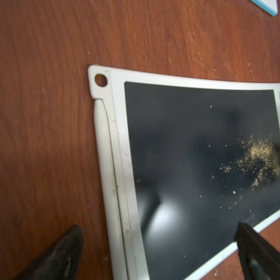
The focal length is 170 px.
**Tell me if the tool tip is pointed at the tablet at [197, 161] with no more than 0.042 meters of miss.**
Yes

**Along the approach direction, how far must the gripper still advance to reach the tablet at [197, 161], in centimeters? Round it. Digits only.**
5

